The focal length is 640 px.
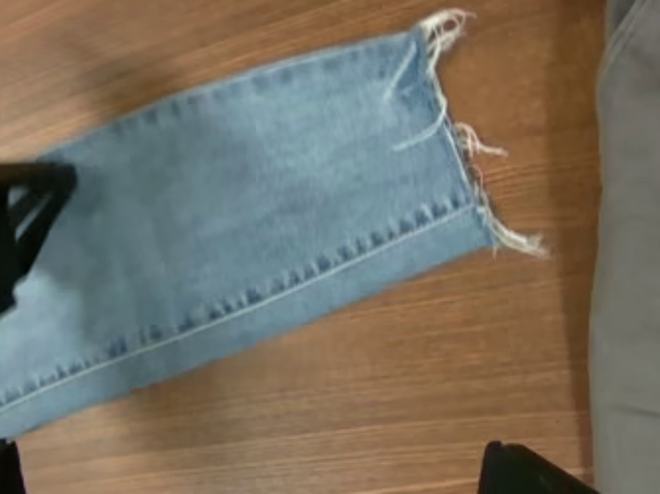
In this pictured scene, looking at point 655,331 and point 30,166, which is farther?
point 30,166

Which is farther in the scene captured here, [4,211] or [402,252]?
[402,252]

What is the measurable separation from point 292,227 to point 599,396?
0.17 m

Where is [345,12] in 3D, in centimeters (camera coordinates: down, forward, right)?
(-13.1, 35.7, 0.8)

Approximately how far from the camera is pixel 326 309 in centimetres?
36.3

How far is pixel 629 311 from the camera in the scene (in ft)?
1.01

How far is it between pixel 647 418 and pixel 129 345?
0.28 m

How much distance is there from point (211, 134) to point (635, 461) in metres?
0.28

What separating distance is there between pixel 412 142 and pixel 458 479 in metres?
0.18

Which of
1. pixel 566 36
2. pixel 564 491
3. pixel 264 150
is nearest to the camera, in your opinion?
pixel 564 491

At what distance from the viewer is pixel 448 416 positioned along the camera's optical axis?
35.0 centimetres

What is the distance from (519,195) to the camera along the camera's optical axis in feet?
1.12

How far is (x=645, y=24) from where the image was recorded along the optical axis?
0.950ft

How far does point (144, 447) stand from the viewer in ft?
1.27

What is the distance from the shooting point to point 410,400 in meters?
0.35

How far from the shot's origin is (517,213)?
341 mm

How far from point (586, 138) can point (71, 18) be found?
1.029 feet

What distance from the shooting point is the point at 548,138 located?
1.105 feet

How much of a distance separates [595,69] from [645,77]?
0.04 m

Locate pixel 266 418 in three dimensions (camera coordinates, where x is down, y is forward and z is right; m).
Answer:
(0.099, 0.371, -0.038)

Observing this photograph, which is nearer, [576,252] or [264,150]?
[576,252]

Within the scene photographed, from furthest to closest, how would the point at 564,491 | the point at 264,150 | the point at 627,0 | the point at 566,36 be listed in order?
the point at 264,150, the point at 566,36, the point at 627,0, the point at 564,491

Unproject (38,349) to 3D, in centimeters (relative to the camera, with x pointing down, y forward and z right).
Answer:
(6.8, 40.4, -19.3)
